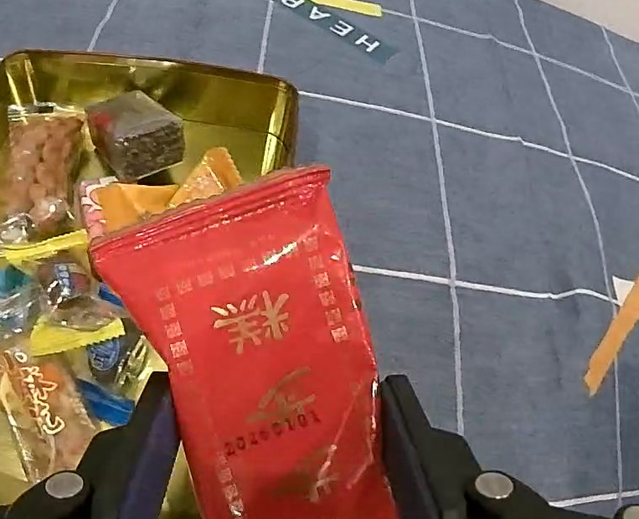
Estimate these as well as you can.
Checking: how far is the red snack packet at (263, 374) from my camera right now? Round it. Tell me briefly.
The red snack packet at (263, 374) sits 10 centimetres from the camera.
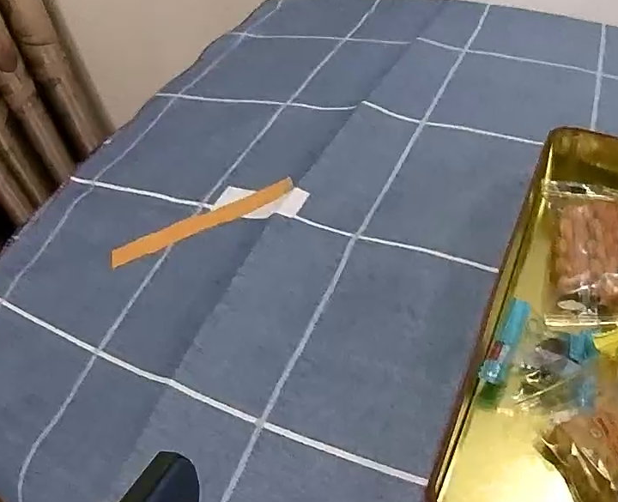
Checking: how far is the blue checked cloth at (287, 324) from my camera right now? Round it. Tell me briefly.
The blue checked cloth at (287, 324) sits 29 centimetres from the camera.
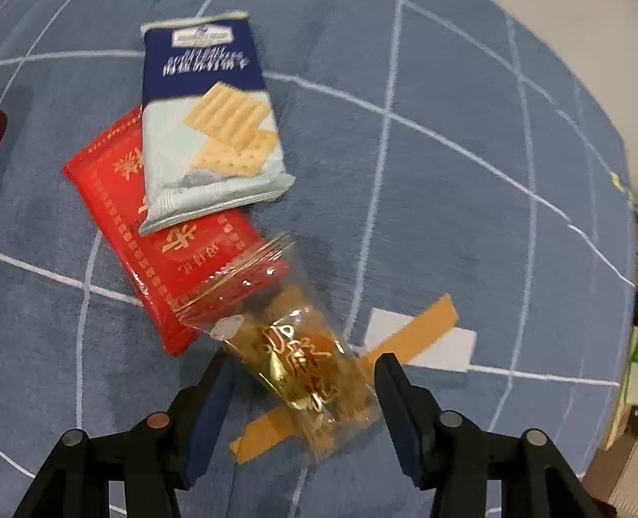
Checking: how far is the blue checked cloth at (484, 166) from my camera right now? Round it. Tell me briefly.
The blue checked cloth at (484, 166) sits 17 centimetres from the camera.
